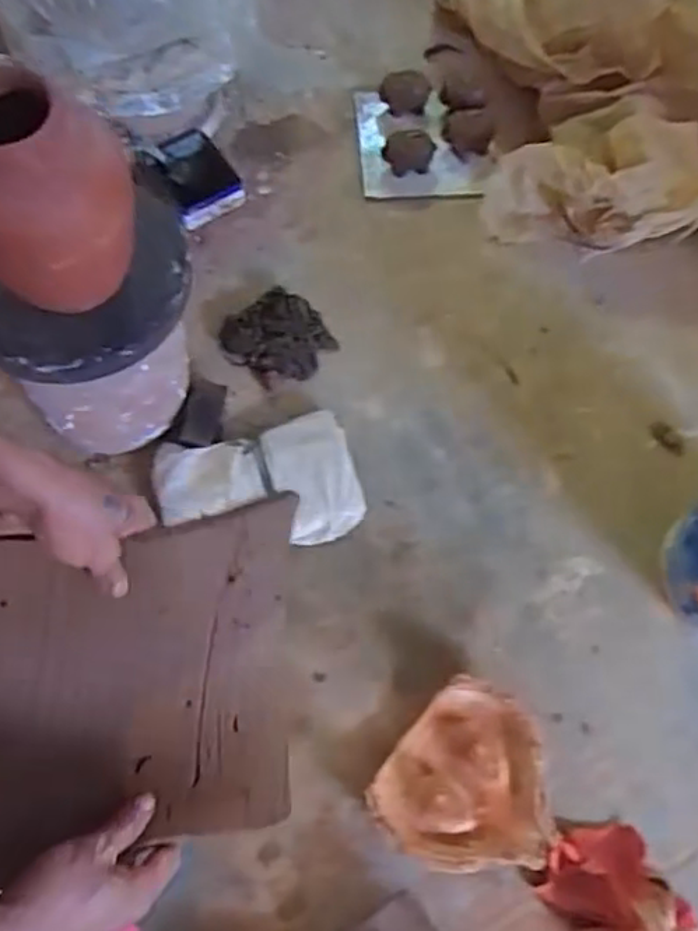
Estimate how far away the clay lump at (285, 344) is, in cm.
154.2
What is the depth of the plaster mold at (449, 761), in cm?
123.8
